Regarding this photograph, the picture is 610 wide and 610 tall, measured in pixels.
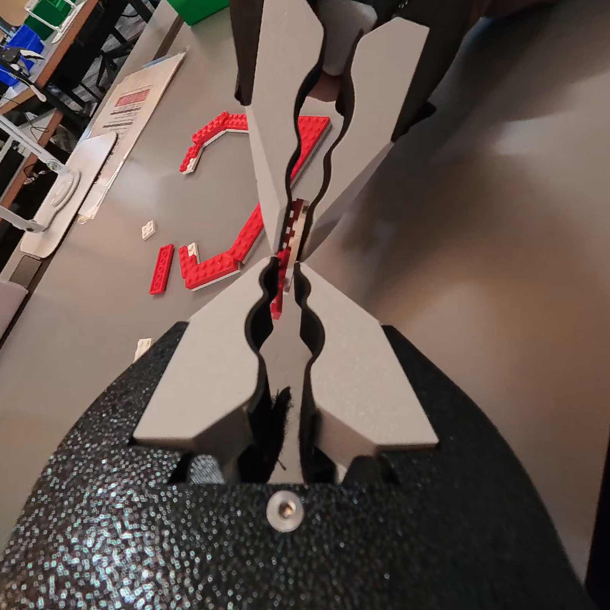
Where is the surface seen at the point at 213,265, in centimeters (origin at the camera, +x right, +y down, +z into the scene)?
(-7.2, -3.0, 23.2)

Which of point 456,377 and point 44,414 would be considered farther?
point 44,414

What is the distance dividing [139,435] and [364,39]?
15.2cm

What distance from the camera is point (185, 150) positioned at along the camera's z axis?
0.339 meters

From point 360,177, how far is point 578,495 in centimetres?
14.1

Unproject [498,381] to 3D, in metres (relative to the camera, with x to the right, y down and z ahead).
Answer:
(0.080, 0.032, 0.138)

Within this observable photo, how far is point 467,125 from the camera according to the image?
0.185 m

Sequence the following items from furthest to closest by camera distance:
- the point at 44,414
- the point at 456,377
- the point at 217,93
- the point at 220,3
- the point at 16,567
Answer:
the point at 220,3, the point at 217,93, the point at 44,414, the point at 456,377, the point at 16,567

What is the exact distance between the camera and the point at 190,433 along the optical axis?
0.209 feet

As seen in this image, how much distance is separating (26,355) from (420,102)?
18.25 inches

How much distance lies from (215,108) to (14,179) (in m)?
1.497

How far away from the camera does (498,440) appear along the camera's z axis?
0.069m

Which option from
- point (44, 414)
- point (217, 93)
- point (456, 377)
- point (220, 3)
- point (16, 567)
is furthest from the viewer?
point (220, 3)

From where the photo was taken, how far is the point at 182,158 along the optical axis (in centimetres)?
33.4

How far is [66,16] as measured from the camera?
1.472 m

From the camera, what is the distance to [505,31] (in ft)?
0.639

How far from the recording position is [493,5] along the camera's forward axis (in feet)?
0.594

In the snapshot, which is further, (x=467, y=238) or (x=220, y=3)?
(x=220, y=3)

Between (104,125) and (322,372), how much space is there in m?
0.653

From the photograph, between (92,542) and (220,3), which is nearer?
(92,542)

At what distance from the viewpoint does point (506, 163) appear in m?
0.167

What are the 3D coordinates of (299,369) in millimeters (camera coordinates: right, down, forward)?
(-5, 37, 181)

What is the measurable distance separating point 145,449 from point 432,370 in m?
0.070
